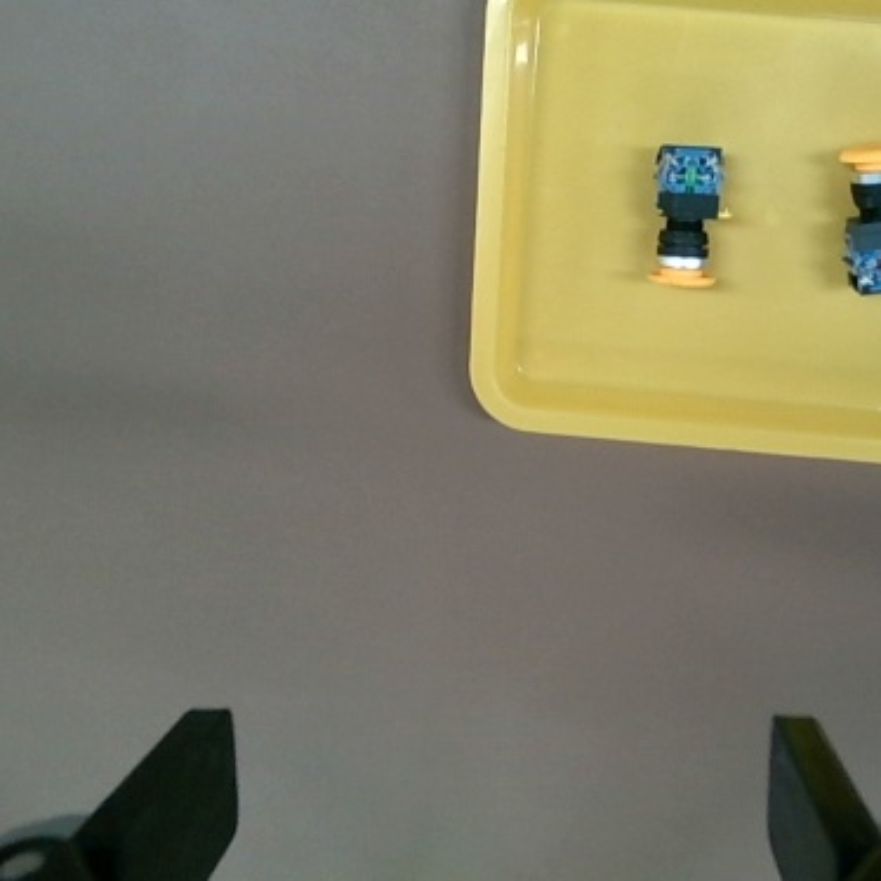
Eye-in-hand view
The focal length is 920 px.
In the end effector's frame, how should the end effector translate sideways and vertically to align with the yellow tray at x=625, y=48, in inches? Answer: 1.7 inches to the right and 8.5 inches up
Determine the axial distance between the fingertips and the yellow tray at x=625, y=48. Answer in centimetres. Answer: 36.4 centimetres
